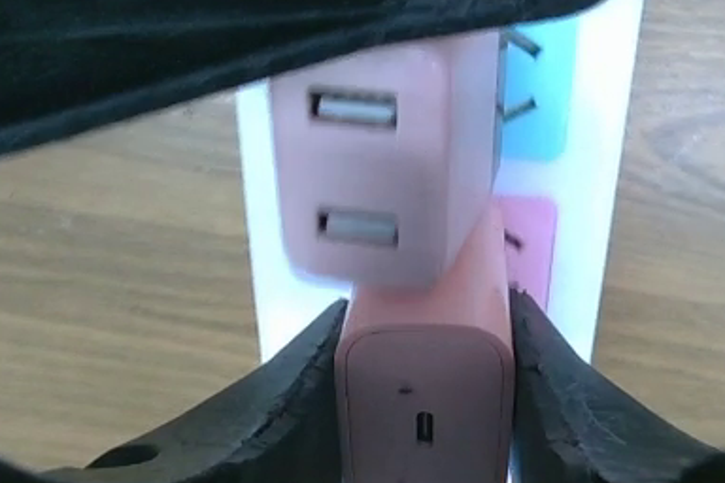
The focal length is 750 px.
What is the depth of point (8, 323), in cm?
21.3
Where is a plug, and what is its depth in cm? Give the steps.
Location: (423, 363)
Opposite edges: (335, 371), (512, 360)
Size in the image = √((512 − 335)² + (371 − 360)²) = 177 px
True size ≈ 2.6 cm
Depth = focal length × true size / size in the image = 750 × 2.6 / 177 = 11.0 cm
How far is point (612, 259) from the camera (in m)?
0.20
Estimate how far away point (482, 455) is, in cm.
11.7
